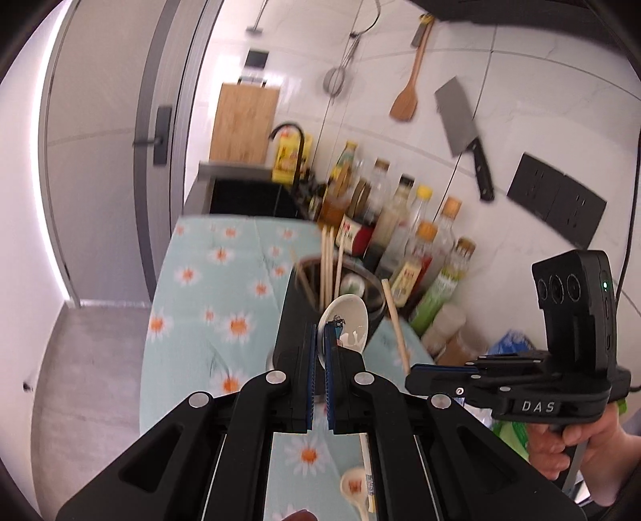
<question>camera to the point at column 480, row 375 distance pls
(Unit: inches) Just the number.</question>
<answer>5.1</answer>
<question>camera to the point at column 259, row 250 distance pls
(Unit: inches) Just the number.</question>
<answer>22.3</answer>
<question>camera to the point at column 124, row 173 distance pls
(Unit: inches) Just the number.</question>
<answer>32.5</answer>
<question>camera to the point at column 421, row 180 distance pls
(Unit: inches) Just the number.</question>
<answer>20.4</answer>
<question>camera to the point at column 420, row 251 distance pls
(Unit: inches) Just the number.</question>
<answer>16.4</answer>
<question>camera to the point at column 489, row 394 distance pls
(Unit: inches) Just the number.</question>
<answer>4.1</answer>
